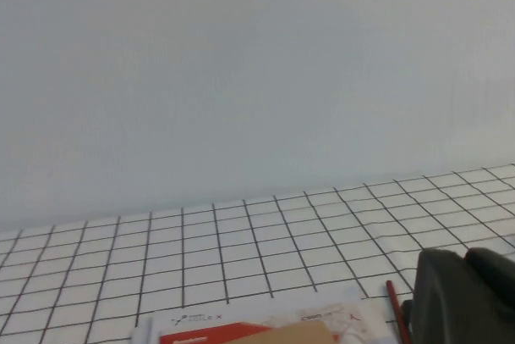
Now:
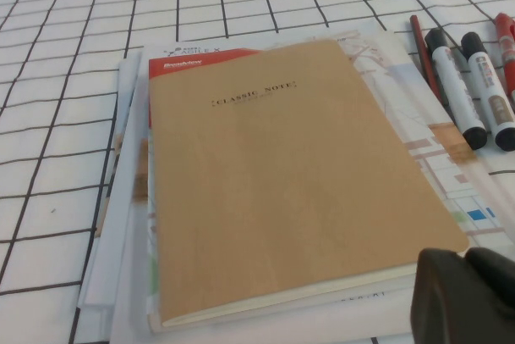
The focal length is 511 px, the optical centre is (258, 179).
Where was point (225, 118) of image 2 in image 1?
out of view
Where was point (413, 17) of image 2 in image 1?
[389, 282]
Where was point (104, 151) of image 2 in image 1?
out of view
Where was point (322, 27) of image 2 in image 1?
[311, 291]
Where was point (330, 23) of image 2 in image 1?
[317, 286]
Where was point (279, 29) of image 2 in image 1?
[273, 291]
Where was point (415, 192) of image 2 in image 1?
out of view
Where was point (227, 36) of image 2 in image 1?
[228, 299]
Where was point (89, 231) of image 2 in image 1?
out of view
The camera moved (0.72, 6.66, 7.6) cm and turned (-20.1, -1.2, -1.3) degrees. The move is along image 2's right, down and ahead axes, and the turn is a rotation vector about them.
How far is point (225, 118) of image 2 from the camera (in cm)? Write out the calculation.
Same point in image 1: out of view, so can't triangulate
Estimated depth ~ 32.3 cm
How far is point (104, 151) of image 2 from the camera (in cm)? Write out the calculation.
Same point in image 1: out of view, so can't triangulate
Estimated depth ~ 36.6 cm
